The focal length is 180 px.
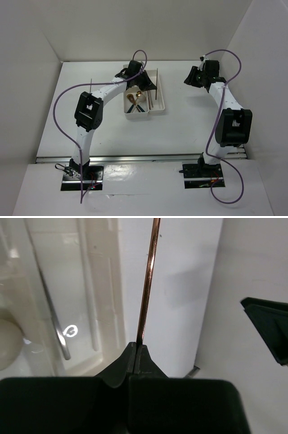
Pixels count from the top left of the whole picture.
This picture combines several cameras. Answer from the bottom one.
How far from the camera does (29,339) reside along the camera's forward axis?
0.19 metres

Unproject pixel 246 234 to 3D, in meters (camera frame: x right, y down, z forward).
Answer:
(0.283, -0.259, 0.482)

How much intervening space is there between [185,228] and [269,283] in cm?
31.0

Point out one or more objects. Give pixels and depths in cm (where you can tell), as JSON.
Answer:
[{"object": "thin brown chopstick", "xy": [147, 285]}, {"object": "silvery chopstick", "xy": [54, 319], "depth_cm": 20.3}]

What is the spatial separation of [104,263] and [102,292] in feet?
0.12

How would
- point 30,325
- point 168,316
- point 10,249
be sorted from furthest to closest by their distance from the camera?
point 168,316 → point 30,325 → point 10,249

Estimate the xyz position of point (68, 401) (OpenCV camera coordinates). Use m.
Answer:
(-0.014, 0.013, 0.032)

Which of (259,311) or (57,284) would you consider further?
(259,311)

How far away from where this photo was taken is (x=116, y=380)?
7.3 cm

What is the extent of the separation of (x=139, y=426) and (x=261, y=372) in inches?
26.72

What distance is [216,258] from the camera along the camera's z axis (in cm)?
51.4

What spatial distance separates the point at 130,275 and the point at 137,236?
5.7 cm

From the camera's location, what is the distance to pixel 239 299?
54.6 centimetres

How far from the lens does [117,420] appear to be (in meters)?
0.06

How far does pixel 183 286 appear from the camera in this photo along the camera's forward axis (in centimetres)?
41.4

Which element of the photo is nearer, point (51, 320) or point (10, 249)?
point (10, 249)

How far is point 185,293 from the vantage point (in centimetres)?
43.2

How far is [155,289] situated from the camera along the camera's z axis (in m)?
0.34
